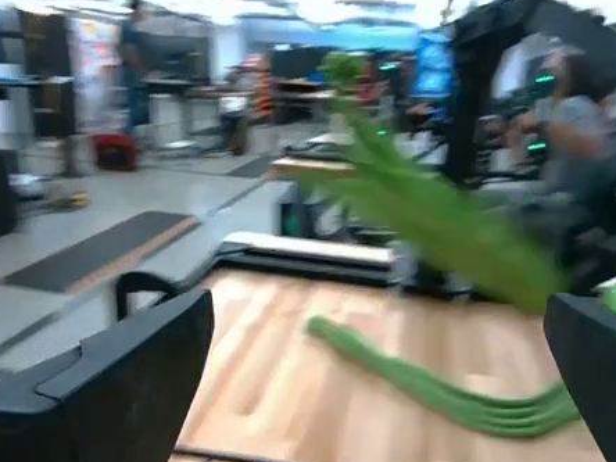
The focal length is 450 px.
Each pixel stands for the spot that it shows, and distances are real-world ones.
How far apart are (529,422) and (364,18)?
490.0cm

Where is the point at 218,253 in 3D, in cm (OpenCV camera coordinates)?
(-15.4, 3.9, 80.3)

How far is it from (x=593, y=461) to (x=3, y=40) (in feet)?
15.108

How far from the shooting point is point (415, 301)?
2.239ft

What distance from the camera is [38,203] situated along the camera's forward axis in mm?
3789

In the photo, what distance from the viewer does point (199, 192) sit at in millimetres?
4402

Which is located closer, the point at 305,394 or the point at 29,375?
the point at 29,375

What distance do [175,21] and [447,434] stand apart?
17.611ft

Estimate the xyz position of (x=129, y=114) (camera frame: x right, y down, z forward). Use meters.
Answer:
(-1.944, -1.280, 5.121)

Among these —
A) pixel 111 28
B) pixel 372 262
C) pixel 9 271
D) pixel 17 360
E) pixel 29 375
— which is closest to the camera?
pixel 29 375

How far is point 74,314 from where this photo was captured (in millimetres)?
2309

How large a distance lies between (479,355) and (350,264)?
0.289 metres

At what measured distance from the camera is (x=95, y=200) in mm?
4082

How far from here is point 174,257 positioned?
2996 millimetres

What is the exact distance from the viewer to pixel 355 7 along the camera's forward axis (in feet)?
15.252

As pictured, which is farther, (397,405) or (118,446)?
(397,405)

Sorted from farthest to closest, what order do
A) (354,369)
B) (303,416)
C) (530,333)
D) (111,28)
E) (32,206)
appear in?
(111,28) → (32,206) → (530,333) → (354,369) → (303,416)

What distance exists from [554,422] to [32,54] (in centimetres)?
457.1

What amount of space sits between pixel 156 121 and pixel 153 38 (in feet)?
2.895

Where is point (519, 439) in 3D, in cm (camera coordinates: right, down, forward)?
(20.7, 20.4, 41.9)

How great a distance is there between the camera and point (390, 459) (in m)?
0.400

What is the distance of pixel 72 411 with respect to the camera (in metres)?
0.062

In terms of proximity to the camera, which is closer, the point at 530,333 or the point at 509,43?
the point at 509,43
